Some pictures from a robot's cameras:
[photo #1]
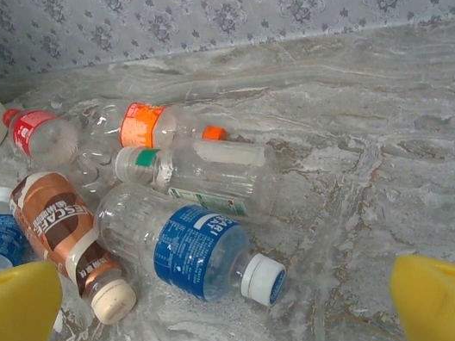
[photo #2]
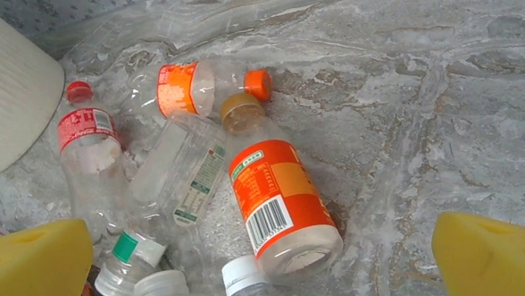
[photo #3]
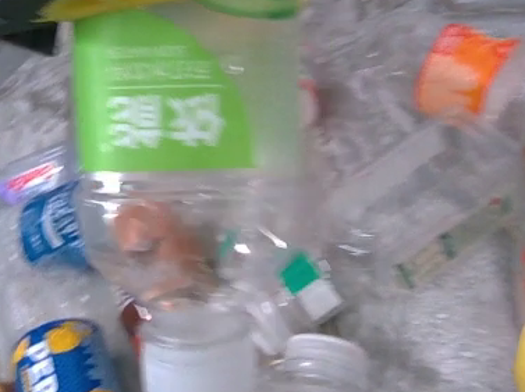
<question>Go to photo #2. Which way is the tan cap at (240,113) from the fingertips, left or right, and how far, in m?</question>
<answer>Roughly 0.016 m left.</answer>
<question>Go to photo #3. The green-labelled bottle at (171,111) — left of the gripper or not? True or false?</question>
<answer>True</answer>
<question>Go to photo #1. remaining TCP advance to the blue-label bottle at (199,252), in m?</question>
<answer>0.110 m from the fingertips.</answer>
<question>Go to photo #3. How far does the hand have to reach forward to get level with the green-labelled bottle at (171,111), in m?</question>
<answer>Estimated 0.048 m.</answer>
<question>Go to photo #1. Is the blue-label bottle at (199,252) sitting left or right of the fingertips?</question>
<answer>Easy: left.</answer>
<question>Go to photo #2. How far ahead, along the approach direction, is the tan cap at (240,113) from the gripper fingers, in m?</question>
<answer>0.210 m along the approach axis.</answer>
